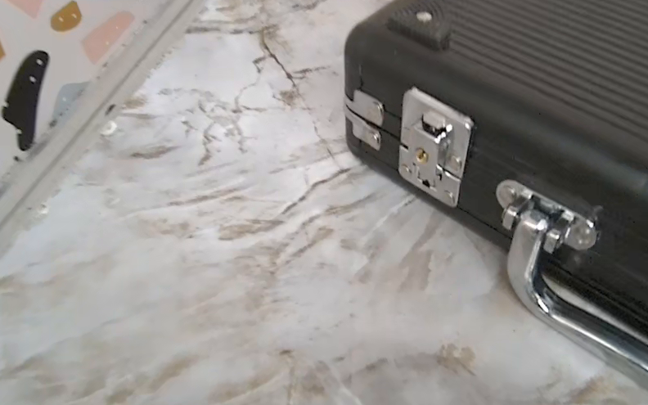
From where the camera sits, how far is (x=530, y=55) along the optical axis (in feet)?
0.622

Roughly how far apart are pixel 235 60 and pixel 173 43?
0.046 metres

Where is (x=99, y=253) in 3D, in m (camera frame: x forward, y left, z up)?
(0.233, 0.092, -0.020)

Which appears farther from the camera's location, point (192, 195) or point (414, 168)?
point (192, 195)

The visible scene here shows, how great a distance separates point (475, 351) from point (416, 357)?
0.068ft

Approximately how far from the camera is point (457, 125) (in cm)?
18.3

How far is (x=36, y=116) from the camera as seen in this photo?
331 millimetres

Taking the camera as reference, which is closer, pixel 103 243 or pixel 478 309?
pixel 478 309

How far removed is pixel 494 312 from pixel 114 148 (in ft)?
0.633

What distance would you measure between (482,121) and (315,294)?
0.085 m

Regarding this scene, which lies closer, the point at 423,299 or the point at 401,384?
the point at 401,384

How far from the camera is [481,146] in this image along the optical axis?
0.600 ft

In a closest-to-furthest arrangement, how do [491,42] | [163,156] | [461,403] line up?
[461,403], [491,42], [163,156]

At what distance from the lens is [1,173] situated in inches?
12.31

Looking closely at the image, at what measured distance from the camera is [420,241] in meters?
0.220

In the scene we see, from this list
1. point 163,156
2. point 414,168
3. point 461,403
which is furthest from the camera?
point 163,156

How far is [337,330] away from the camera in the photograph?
197 millimetres

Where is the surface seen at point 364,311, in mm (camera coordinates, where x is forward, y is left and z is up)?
(202, -16, -38)

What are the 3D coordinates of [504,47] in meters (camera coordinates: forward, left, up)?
(0.193, -0.065, 0.051)

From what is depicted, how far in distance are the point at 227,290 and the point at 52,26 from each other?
216 millimetres

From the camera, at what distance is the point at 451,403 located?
176 mm

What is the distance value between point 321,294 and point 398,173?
6.0cm

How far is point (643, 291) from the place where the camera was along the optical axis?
0.163m
